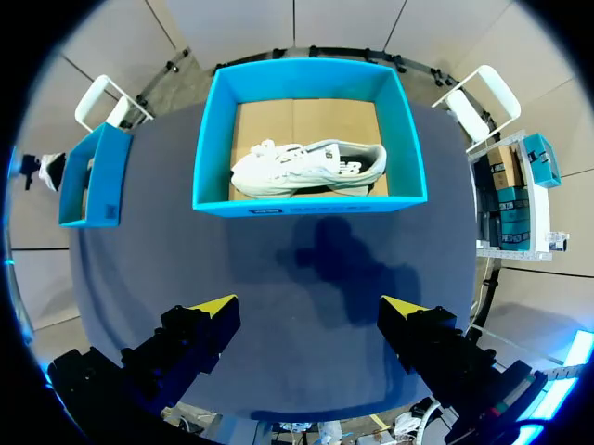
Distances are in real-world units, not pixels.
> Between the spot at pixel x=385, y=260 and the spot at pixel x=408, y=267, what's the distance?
My estimate is 2.6 inches.
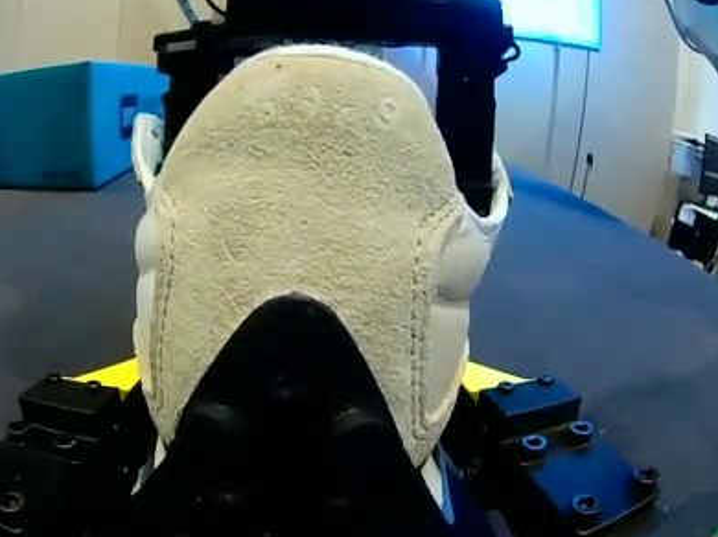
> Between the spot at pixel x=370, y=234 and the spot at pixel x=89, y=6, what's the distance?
My estimate is 113.7 inches.
